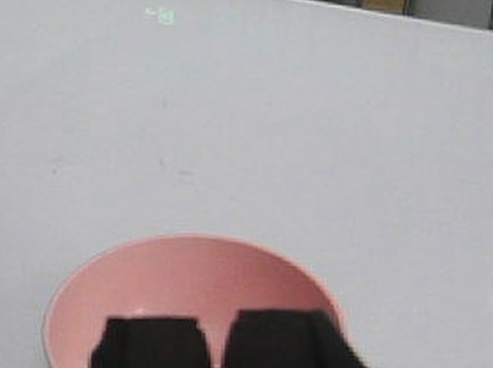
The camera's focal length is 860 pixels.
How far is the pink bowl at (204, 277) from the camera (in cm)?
40.5
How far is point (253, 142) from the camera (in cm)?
65.0
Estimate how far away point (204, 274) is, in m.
0.437
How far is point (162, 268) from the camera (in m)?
0.437
